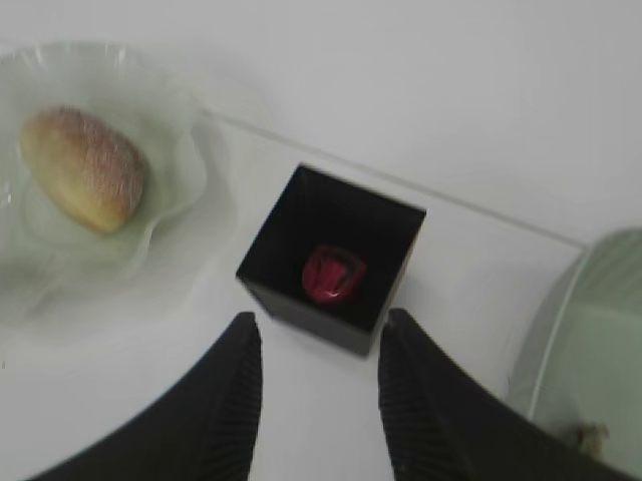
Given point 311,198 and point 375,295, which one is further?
point 375,295

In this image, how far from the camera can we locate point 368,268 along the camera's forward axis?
33.4 cm

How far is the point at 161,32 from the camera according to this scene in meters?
0.453

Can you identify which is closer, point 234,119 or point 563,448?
point 563,448

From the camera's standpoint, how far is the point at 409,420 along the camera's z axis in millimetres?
91

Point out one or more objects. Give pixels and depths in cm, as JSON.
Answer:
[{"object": "black pen holder", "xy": [346, 205], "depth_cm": 27.6}]

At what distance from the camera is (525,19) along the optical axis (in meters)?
0.431

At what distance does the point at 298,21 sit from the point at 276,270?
261mm

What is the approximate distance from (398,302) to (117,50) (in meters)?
0.280

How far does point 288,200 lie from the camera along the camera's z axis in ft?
0.882

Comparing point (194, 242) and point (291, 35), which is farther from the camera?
point (291, 35)

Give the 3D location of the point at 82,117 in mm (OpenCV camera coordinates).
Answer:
(-166, -73, 342)

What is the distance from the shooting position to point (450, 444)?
0.220ft

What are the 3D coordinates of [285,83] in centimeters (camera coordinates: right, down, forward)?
(-3.2, -11.9, 42.0)

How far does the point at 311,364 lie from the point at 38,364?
0.184m

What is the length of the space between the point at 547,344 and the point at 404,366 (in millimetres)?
176

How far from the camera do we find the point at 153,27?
1.498 ft

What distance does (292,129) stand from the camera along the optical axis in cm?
40.1
